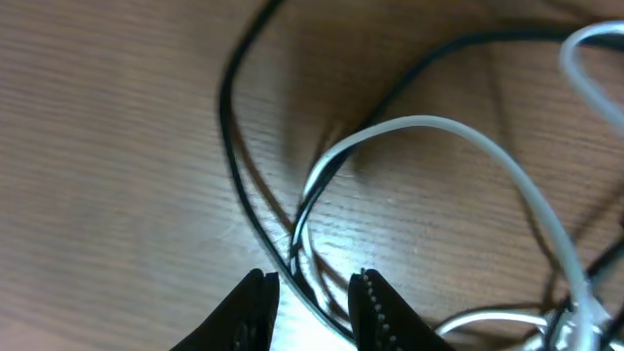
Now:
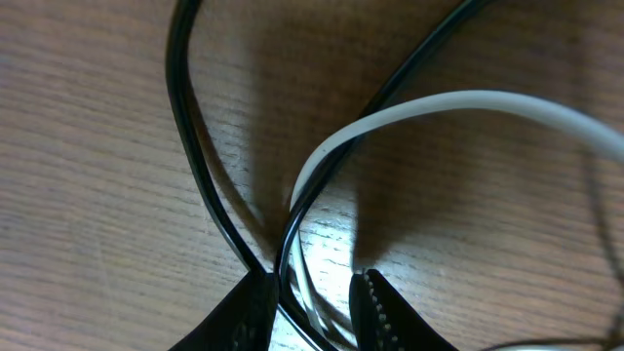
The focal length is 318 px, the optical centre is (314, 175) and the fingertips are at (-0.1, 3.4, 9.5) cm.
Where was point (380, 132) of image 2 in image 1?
[367, 145]
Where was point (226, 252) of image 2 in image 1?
[251, 239]
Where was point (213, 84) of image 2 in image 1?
[248, 112]
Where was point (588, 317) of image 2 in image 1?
[526, 285]
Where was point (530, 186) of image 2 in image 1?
[474, 184]
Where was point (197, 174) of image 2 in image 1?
[234, 177]
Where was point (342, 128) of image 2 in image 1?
[340, 142]
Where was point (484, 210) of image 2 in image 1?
[443, 202]
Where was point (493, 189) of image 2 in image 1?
[448, 187]
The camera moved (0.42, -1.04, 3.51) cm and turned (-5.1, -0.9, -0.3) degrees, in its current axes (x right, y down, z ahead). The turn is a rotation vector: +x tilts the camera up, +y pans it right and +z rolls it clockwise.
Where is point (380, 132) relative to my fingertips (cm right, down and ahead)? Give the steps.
Same point in image 1: (367, 145)
Lens distortion: small
Corrected for the turn = (367, 145) rotated by (5.1, 0.9, 0.3) degrees = (373, 116)
Disparity in y = 116 - 132 = -16 px
Pixels from centre = 116 - 175 = -59 px
Depth = (focal length × move down - pixels from centre × move ahead) / disparity = (318 × (-1.04) - (-59) × 3.51) / (-16) = (-330.72 - (-207.09)) / (-16) = -123.63 / (-16) = 7.7 cm
Right of the camera = (x - centre x) × depth / focal length = (380 - 314) × 7.7 / 318 = 1.6 cm
Down from the camera = (y - centre y) × depth / focal length = (132 - 175) × 7.7 / 318 = -1.0 cm
Offset = (right, down, depth) - fingertips = (1.6, -1.0, 7.7) - (-0.1, 3.4, 9.5) = (1.7, -4.4, -1.8) cm
Is that point where the fingertips would close? no
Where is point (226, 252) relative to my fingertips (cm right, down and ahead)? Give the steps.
Same point in image 1: (251, 239)
Lens distortion: small
Corrected for the turn = (251, 239) rotated by (5.1, 0.9, 0.3) degrees = (257, 210)
Disparity in y = 210 - 252 = -42 px
Pixels from centre = 210 - 175 = 35 px
Depth = (focal length × move down - pixels from centre × move ahead) / disparity = (318 × (-1.04) - 35 × 3.51) / (-42) = (-330.72 - 122.85) / (-42) = -453.57 / (-42) = 10.8 cm
Right of the camera = (x - centre x) × depth / focal length = (226 - 314) × 10.8 / 318 = -3.0 cm
Down from the camera = (y - centre y) × depth / focal length = (252 - 175) × 10.8 / 318 = 2.6 cm
Offset = (right, down, depth) - fingertips = (-3.0, 2.6, 10.8) - (-0.1, 3.4, 9.5) = (-2.9, -0.8, 1.3) cm
Is that point where the fingertips would close? maybe
